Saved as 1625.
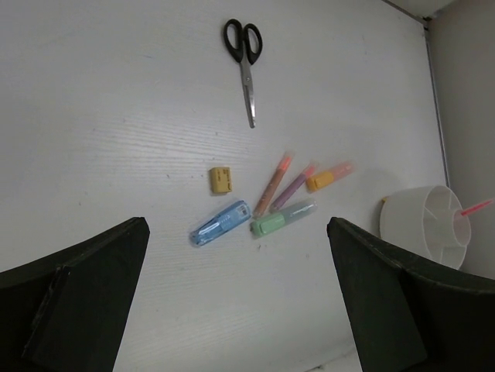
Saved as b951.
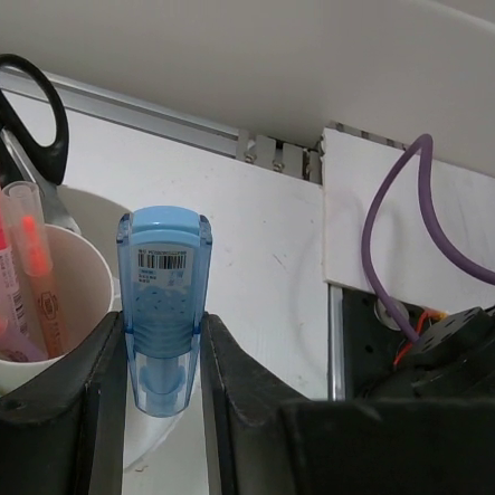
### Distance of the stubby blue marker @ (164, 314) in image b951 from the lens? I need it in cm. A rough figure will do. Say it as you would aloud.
Thirteen centimetres

